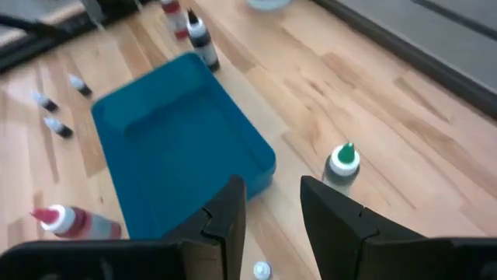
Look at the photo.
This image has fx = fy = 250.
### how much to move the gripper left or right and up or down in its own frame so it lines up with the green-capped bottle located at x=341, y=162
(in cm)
You'd move 7.9 centimetres to the right and 5.1 centimetres down.

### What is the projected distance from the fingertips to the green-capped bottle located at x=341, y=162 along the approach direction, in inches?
The green-capped bottle located at x=341, y=162 is 5.1 inches ahead.

